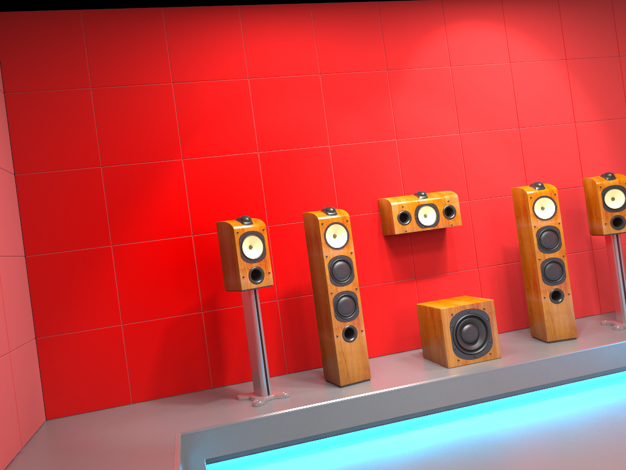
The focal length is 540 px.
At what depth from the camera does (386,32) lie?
3891 millimetres

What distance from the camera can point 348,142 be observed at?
149 inches

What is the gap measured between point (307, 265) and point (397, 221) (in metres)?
0.67

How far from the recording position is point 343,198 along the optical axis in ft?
12.4

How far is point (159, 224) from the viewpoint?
347 cm

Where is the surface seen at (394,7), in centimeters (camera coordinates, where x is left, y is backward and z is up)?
(-58, -391, 164)

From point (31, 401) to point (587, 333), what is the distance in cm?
348

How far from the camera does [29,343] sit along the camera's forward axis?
10.3 ft

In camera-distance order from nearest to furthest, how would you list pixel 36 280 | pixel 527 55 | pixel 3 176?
pixel 3 176, pixel 36 280, pixel 527 55

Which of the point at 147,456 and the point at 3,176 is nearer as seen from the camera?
the point at 147,456

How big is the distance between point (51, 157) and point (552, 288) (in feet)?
10.8

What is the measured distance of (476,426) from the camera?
2.93 m

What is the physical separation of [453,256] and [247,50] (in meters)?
2.04

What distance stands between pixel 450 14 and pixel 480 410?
279 centimetres

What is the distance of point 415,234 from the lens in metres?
3.88

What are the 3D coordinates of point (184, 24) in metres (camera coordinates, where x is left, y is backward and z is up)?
(0.85, -3.56, 1.38)

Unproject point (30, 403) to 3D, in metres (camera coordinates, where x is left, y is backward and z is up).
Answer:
(1.57, -3.02, -0.94)

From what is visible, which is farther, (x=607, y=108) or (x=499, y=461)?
(x=607, y=108)

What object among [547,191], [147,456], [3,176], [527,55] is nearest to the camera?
[147,456]

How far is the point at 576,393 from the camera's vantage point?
10.6ft

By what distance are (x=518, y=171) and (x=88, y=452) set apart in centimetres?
339

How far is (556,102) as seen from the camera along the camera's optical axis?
4.20 m

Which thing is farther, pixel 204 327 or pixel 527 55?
pixel 527 55
